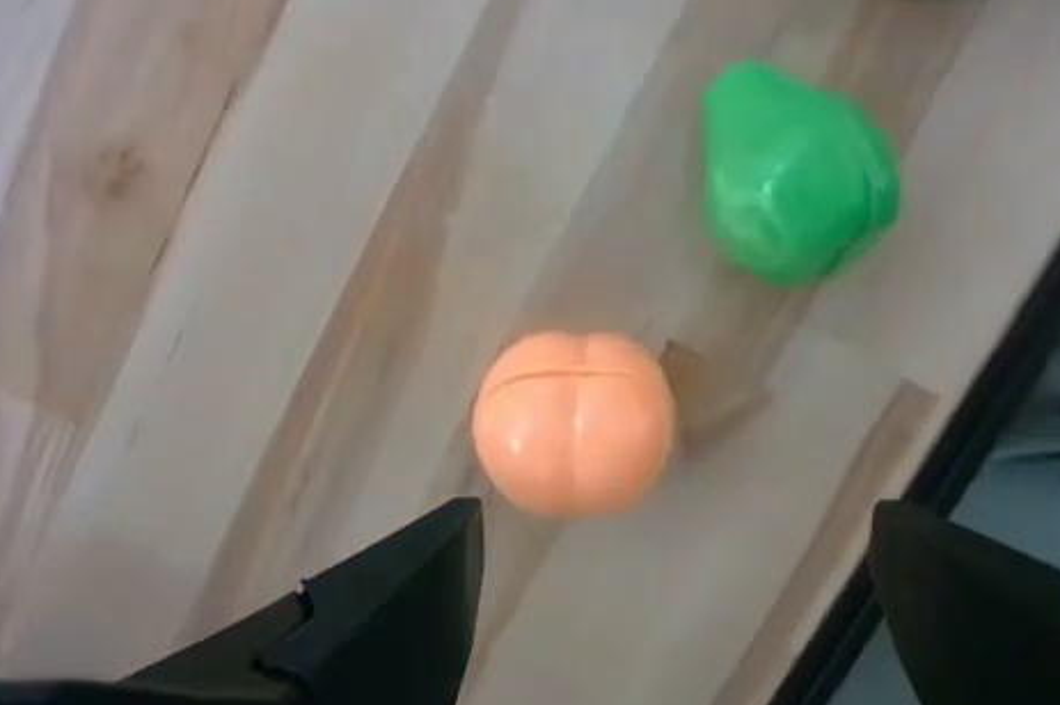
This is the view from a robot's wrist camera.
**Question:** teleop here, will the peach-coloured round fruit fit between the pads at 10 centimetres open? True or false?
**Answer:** true

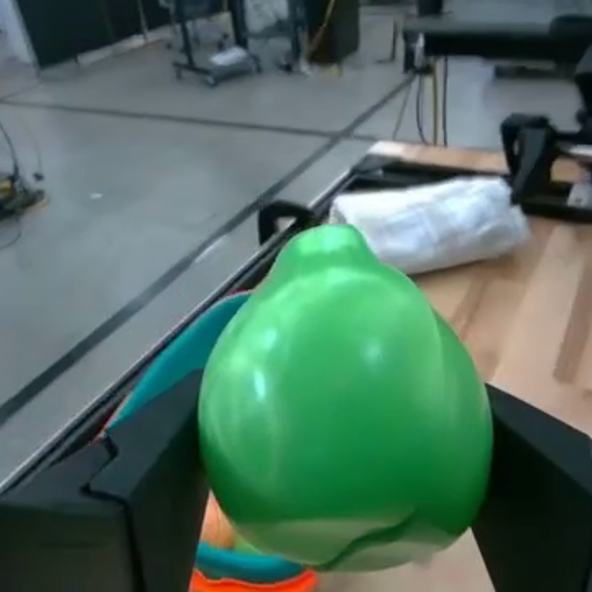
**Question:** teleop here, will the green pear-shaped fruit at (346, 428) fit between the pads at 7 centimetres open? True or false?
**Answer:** true

